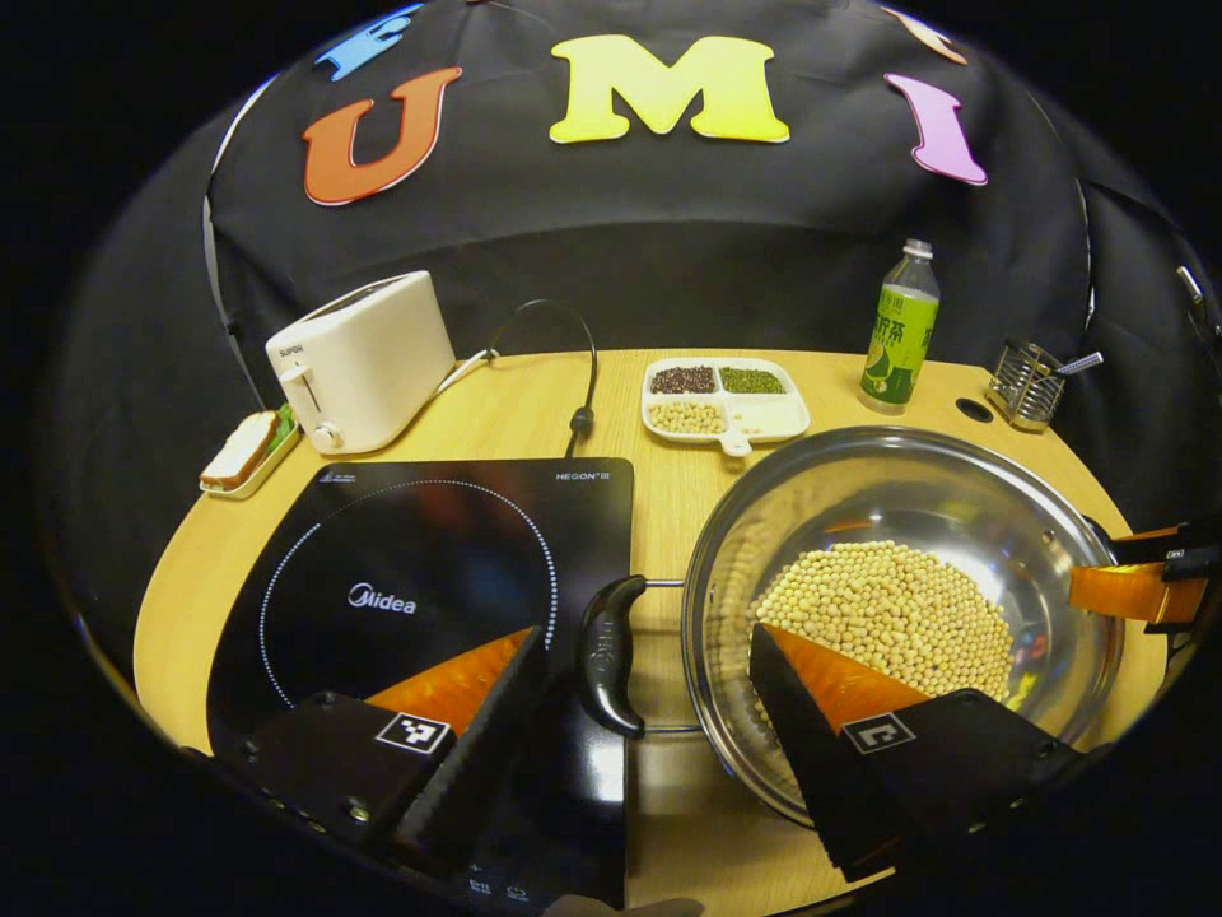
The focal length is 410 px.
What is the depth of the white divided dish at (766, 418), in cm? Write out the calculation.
Actual span ~ 15.7 cm
Opposite edges: (640, 404), (806, 409)
Span in the image = sqrt((806 - 640)**2 + (409 - 404)**2) = 166 px
Distance from the camera = focal length * actual span / span in the image = 410 * 15.7 / 166 = 38.8 cm
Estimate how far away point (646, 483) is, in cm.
30.6
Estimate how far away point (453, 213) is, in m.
0.42
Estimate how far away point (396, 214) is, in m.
0.40
